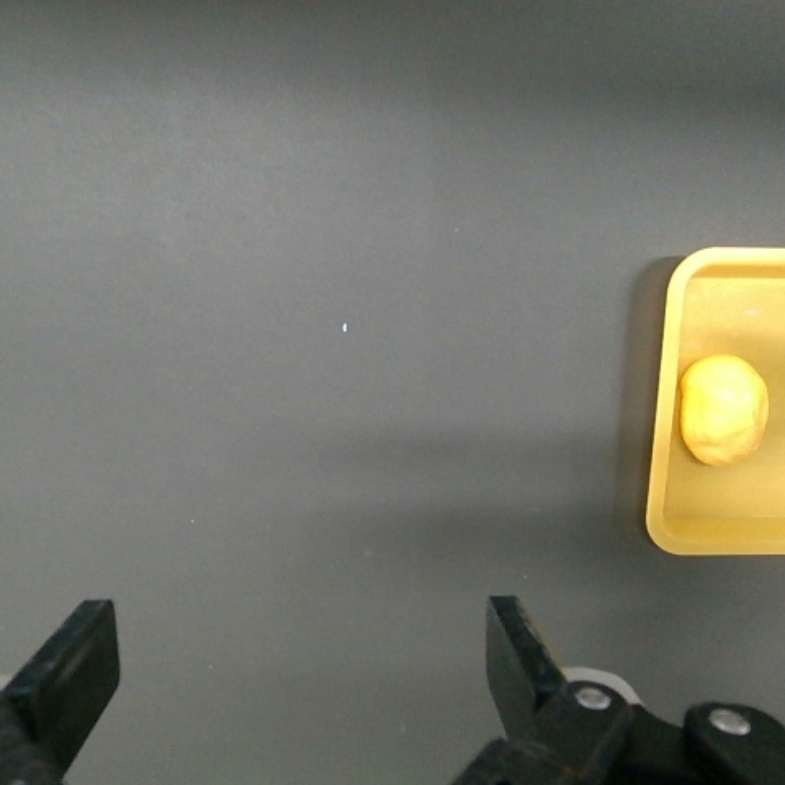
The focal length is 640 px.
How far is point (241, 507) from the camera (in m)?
0.57
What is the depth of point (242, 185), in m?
0.52
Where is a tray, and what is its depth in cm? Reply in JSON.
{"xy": [672, 411], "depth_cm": 55.1}
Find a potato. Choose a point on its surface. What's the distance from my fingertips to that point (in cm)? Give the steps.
Where the fingertips would meet: pixel (303, 639), depth ≈ 16.4 cm
Potato: pixel (723, 411), depth ≈ 50.4 cm
Forward = object depth - fingertip depth = 50.4 - 16.4 = 34.0 cm
Right of the fingertips ≈ 31.5 cm
Down from the fingertips ≈ -5.3 cm
Distance = sqrt(forward^2 + right^2 + down^2) = sqrt(34.0^2 + 31.5^2 + (-5.3)^2) = 46.7 cm
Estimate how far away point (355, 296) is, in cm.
53.7
